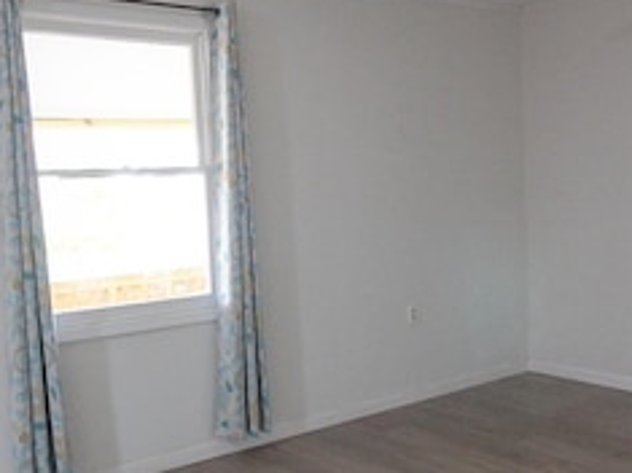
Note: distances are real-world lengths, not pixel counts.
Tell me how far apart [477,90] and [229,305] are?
238cm

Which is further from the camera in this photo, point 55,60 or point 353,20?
point 353,20

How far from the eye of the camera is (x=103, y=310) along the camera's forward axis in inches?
152

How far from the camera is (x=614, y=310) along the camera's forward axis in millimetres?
5118

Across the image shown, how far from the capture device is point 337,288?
4.68 meters

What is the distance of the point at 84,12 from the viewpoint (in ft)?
12.3

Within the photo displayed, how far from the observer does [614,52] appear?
499 cm

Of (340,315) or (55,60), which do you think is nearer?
(55,60)

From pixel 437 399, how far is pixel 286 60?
7.61 feet

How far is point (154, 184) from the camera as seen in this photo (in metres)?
4.05

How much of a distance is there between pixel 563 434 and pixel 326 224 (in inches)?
69.6

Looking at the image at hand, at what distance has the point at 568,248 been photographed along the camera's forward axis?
539cm

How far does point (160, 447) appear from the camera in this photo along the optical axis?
4024 millimetres

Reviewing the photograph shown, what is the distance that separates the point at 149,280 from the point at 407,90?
203 centimetres

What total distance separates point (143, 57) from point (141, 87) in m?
0.15

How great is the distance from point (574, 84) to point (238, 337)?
9.35ft

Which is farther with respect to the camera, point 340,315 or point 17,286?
point 340,315

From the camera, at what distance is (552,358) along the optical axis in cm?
555

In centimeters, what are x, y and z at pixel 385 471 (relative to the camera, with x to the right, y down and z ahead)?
(35, 117, 386)

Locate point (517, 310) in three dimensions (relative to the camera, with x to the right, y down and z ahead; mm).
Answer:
(1452, 538, 5633)

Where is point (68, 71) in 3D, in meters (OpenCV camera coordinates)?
(-1.15, -0.76, 3.80)
